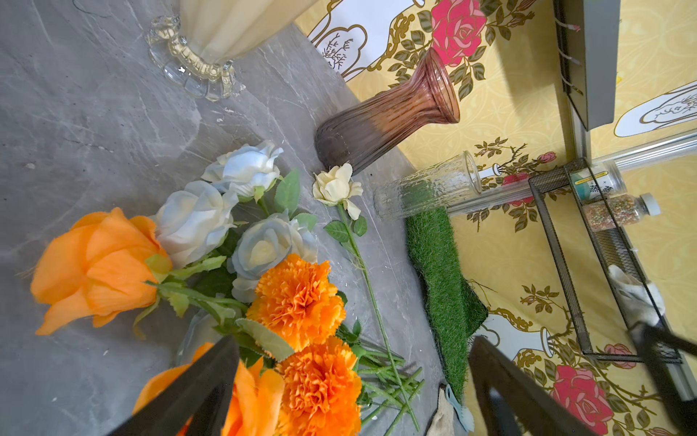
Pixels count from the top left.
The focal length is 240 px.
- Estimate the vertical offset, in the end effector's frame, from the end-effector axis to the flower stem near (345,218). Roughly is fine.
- Down by 11 cm.
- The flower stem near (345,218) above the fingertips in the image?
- Yes.
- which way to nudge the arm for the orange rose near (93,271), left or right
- Left.
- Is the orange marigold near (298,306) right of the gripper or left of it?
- Left.
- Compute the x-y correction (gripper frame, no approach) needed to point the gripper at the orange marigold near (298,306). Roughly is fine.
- Left by 4 cm, then down by 6 cm.
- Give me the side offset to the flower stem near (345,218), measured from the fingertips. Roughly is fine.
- Left by 1 cm.
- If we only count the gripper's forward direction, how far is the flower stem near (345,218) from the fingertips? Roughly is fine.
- Approx. 31 cm.
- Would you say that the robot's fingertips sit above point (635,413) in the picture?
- Yes.
